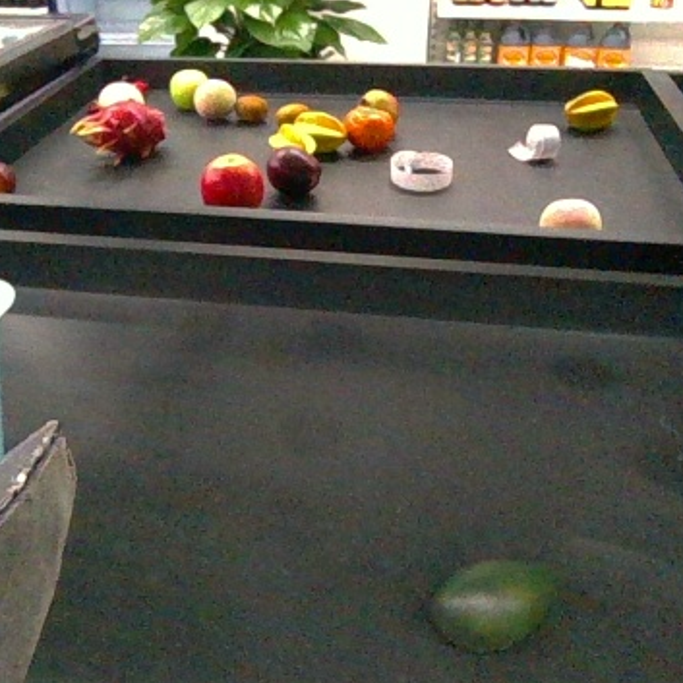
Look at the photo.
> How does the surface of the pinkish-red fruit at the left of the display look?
Scaly, with pointed, leafy tips
> The green fruit at [494, 604]: how long (meters)?
approximately 0.095 m
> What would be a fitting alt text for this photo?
Assorted fruits are scattered across a black display surface, with one more lying in the foreground.
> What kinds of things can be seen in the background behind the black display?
A leafy green plant and shelves of bottles
